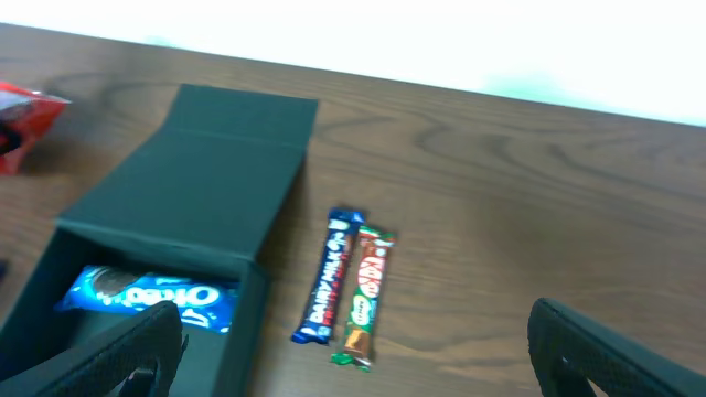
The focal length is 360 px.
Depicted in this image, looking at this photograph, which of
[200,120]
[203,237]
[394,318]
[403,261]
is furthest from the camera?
[200,120]

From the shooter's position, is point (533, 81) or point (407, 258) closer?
point (407, 258)

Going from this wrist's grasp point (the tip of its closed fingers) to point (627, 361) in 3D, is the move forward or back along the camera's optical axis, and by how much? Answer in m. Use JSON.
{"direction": "back", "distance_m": 0.033}

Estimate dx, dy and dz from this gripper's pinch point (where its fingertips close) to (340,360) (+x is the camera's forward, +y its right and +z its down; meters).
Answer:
(0.249, -0.009, 0.123)

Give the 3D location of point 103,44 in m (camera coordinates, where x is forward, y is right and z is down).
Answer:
(0.545, -0.379, -0.234)

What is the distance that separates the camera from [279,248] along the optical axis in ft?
1.329

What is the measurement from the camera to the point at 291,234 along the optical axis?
41.2 cm

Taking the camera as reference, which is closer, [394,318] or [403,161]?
[394,318]

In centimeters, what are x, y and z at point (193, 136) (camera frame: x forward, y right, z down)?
(45.9, -20.1, -7.8)

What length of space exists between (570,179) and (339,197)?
0.281 m

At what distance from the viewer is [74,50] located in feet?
1.772

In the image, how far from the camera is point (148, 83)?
20.07 inches

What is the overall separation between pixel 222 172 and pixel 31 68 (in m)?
0.384

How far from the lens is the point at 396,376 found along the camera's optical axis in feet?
1.144

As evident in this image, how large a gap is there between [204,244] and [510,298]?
0.313m

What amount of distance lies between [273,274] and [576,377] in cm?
34.8

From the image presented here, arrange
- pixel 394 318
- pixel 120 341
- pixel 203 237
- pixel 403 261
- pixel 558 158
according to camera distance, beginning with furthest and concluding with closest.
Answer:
pixel 558 158
pixel 403 261
pixel 394 318
pixel 203 237
pixel 120 341

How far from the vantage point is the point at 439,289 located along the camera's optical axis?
38.2 cm

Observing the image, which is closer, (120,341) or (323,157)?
(120,341)

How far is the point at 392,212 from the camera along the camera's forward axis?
0.419m

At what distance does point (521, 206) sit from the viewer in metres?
0.418

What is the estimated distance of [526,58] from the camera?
0.442 m

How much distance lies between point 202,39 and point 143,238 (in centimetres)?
33.3

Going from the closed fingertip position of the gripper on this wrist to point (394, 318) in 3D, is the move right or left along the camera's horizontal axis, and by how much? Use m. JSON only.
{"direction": "right", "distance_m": 0.047}

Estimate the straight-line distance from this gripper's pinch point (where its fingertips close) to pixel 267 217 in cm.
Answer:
27.2

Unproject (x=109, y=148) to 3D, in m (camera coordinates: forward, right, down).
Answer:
(0.466, -0.315, -0.064)

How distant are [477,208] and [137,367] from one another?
1.287 ft
